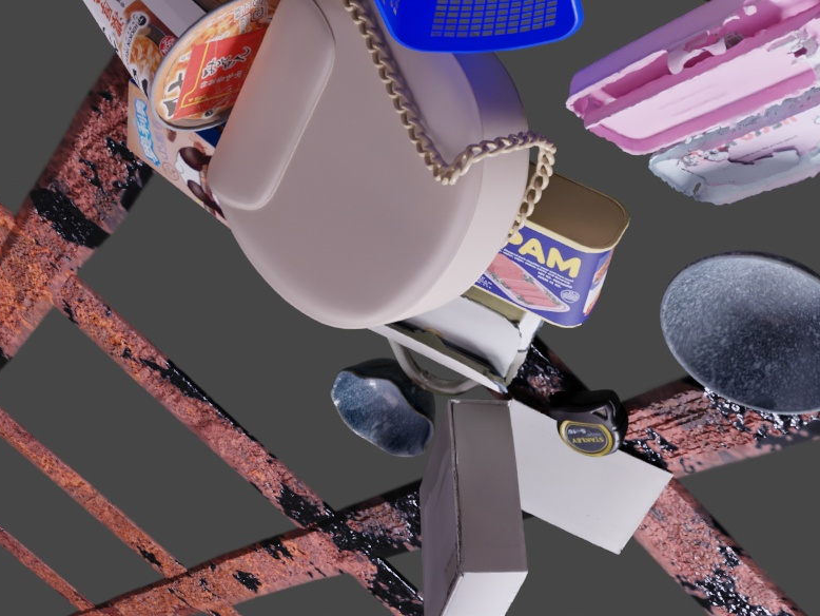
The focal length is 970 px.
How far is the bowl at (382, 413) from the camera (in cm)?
91.5
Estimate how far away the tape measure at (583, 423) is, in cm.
82.1
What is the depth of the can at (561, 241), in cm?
70.5
